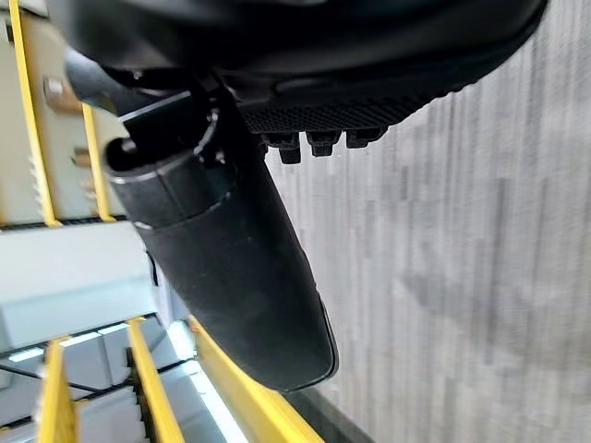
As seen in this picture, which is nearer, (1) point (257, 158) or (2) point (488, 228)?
(1) point (257, 158)

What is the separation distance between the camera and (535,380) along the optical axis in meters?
0.519

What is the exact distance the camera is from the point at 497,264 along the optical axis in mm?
555

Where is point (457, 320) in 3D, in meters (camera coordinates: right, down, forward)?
(0.368, 0.204, 0.632)

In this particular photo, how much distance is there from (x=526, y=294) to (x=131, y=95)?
67.3 cm

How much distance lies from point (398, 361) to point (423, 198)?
0.455 meters

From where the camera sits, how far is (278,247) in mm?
67

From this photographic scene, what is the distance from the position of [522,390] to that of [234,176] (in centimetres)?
73.6

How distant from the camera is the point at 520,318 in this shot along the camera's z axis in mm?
531

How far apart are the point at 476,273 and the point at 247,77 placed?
26.57 inches

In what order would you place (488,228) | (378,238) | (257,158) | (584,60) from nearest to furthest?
(257,158) < (584,60) < (488,228) < (378,238)

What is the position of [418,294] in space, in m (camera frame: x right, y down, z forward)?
(0.313, 0.163, 0.706)

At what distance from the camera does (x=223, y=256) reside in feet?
0.202

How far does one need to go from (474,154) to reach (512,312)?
0.320 metres

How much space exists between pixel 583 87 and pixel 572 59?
4.8cm

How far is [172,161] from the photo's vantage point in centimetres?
5.2

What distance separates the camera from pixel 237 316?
69 millimetres

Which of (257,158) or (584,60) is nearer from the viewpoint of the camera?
(257,158)

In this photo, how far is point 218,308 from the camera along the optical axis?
2.69 inches

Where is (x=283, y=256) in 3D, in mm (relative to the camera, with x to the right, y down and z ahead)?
(-3, 6, 68)

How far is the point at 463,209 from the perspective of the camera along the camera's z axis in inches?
23.54

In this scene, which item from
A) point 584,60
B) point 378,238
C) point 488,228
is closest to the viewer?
point 584,60

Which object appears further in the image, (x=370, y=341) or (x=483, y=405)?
(x=370, y=341)
